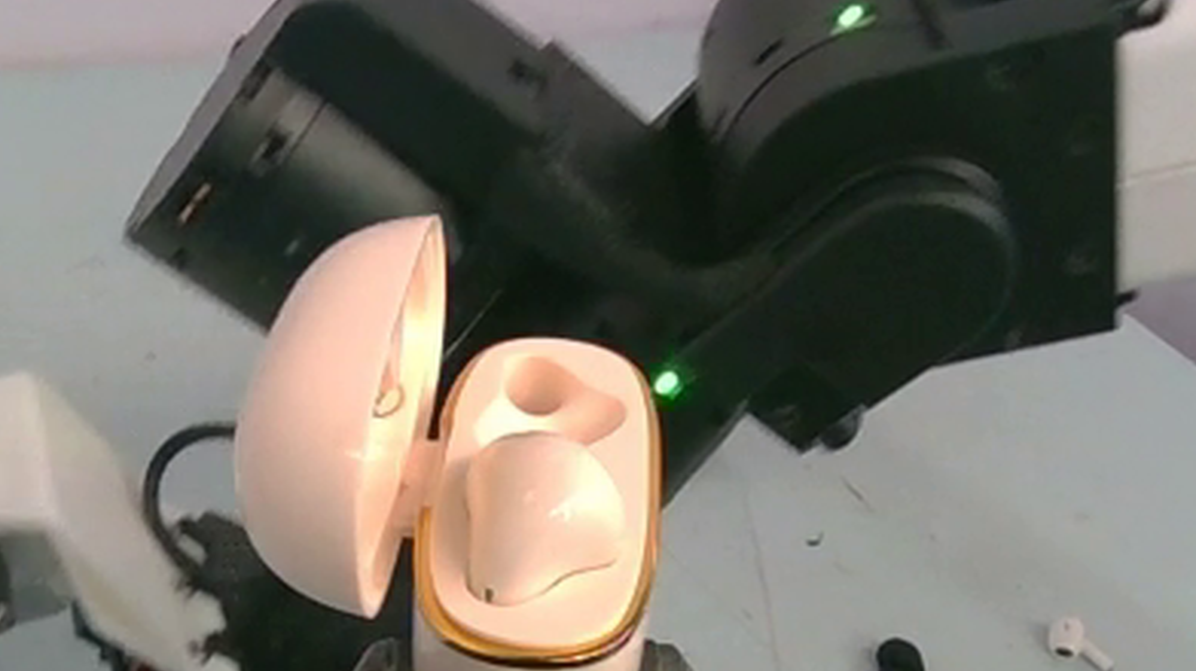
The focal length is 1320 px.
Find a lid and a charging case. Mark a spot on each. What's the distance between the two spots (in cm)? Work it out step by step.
Lid: pixel (340, 388), depth ≈ 11.6 cm
Charging case: pixel (501, 486), depth ≈ 11.6 cm
Gap in the image plane ≈ 1.7 cm
Depth gap = 11.6 − 11.6 = 0.0 cm
Distance = √(gap in the image plane² + depth gap²) = √(1.7² + 0.0²) = 1.7 cm
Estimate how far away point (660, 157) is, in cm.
24.9
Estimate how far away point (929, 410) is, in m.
0.675
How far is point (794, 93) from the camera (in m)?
0.210
